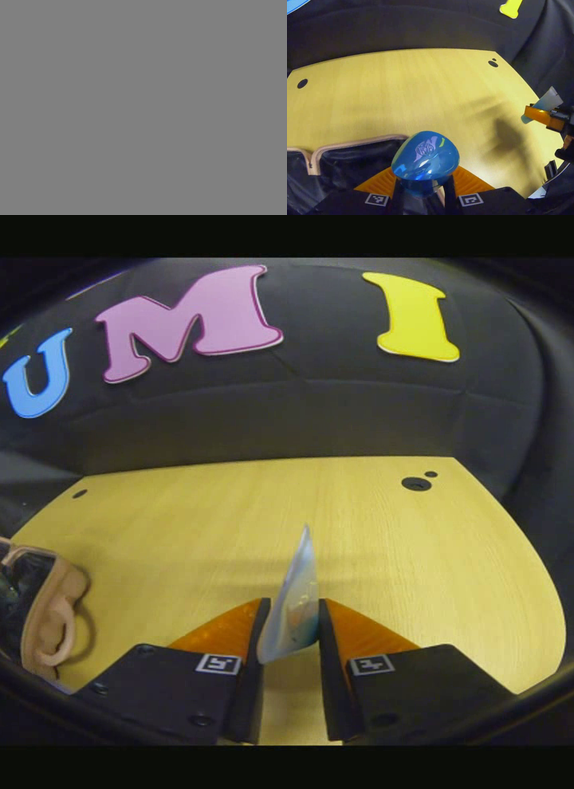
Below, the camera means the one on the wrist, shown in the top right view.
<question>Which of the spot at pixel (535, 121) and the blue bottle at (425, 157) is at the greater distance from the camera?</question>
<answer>The spot at pixel (535, 121).</answer>
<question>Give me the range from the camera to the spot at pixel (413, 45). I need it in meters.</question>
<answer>0.506 meters.</answer>
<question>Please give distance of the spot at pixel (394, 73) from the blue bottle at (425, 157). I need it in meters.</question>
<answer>0.420 meters.</answer>
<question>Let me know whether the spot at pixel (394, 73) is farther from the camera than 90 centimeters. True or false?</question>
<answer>False.</answer>
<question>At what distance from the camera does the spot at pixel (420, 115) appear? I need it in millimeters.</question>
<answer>367 millimeters.</answer>
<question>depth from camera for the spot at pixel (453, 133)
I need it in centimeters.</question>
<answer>34.4 centimeters.</answer>
